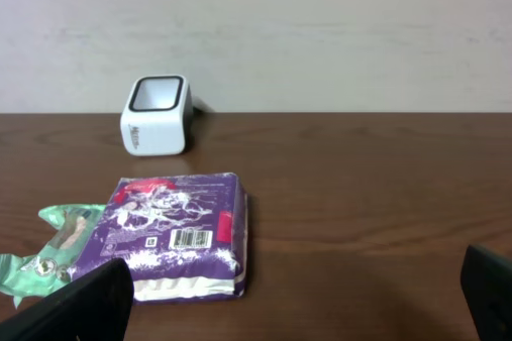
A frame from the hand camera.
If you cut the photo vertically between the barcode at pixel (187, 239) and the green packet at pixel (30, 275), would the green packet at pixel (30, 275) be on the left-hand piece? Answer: Yes
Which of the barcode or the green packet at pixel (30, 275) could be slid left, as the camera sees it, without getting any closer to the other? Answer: The green packet
